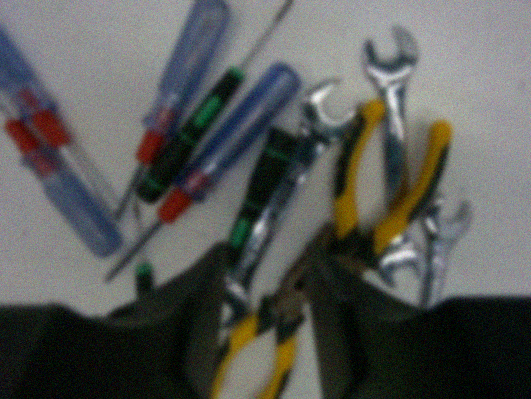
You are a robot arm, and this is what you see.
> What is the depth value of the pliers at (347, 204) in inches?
Approximately 7.7 inches.
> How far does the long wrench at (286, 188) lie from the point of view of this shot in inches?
8.1 inches.
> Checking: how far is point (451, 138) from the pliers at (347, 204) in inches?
I'd say 2.9 inches.
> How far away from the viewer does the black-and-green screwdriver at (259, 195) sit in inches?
Somewhere near 7.9 inches.
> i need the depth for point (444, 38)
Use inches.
Looks like 7.1 inches.
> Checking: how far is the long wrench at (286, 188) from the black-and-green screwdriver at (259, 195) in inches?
roughly 0.7 inches
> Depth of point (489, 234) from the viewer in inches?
About 8.1 inches.
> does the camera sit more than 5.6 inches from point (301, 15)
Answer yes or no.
yes
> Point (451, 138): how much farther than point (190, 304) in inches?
Roughly 4.3 inches.
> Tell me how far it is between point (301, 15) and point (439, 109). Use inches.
roughly 3.8 inches
